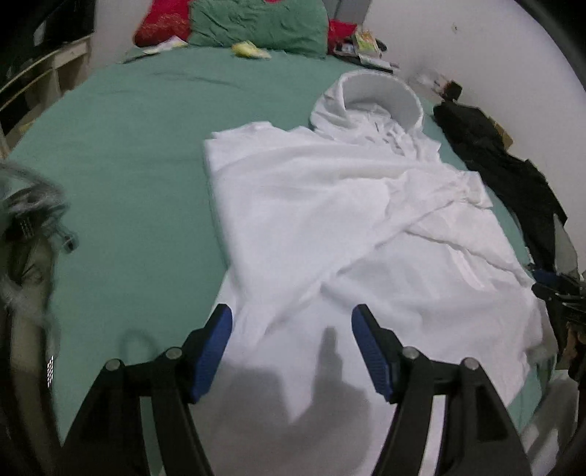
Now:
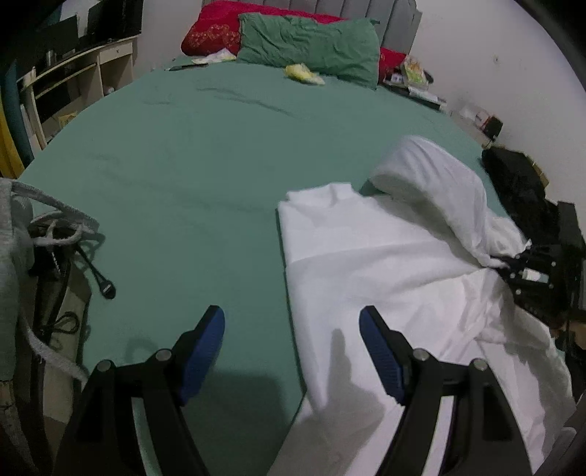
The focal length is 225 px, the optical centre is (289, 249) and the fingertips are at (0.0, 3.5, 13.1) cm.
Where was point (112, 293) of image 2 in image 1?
[72, 246]
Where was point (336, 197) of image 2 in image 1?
[254, 130]
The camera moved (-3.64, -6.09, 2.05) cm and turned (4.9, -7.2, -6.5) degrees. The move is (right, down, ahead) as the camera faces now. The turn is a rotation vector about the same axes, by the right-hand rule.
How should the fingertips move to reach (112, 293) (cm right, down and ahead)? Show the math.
In image 1: (72, 246)
Lens distortion: too large to triangulate
Estimated depth ≈ 13.7 cm
Right of the camera ≈ -14.3 cm
Down from the camera ≈ 3.6 cm
Offset = (right, down, depth) - fingertips = (-14.3, 3.6, 13.7) - (0.0, 3.5, 13.1) = (-14.3, 0.1, 0.6) cm
Between the fingers? no
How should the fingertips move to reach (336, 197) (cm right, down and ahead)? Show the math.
In image 1: (254, 130)
Lens distortion: too large to triangulate
Estimated depth ≈ 23.9 cm
Right of the camera ≈ 5.1 cm
Down from the camera ≈ -5.7 cm
Offset = (right, down, depth) - fingertips = (5.1, -5.7, 23.9) - (0.0, 3.5, 13.1) = (5.1, -9.2, 10.8) cm
Between the fingers? no
